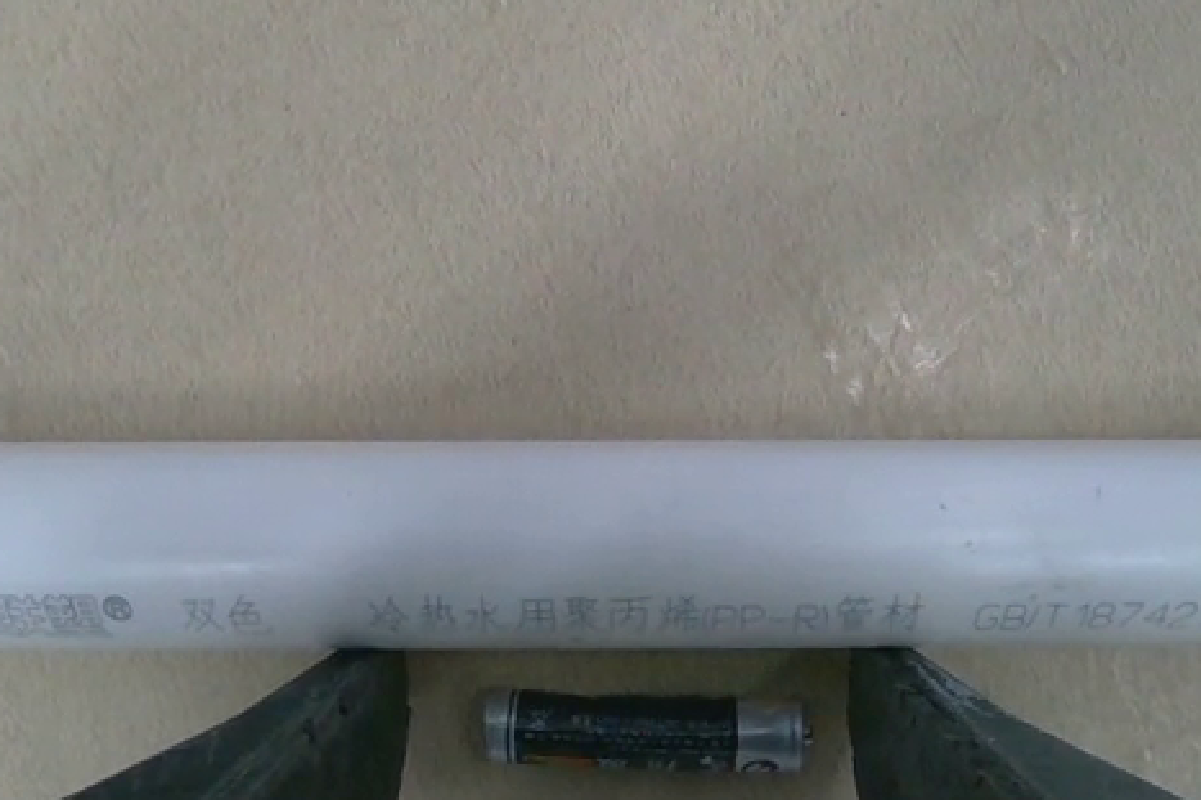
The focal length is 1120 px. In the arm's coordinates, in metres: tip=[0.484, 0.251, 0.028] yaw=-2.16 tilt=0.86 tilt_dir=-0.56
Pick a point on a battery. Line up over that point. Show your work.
Battery: pixel (549, 729)
Going straight down, the gripper lands at: (628, 655)
Offset right in the picture ~ -0.011 m
Offset up in the picture ~ -0.009 m
Picture right, in the arm's axes = (cos(yaw), sin(yaw)) = (cos(-2.16), sin(-2.16)) = (-0.556, -0.831)
Picture up, in the arm's axes = (-sin(yaw), cos(yaw)) = (0.831, -0.556)
Move = offset right * picture right + offset up * picture up = -0.011 * (-0.556, -0.831) + (-0.009) * (0.831, -0.556) = (-0.001, 0.014) m
Goal = tip + move = (0.484, 0.251) + (-0.001, 0.014) = (0.483, 0.265) m
Distance to move = sqrt((-0.001)**2 + 0.014**2) = 0.014 m
Lined up before the move (within 0.02 m)? 0.014 < 0.02, so yes
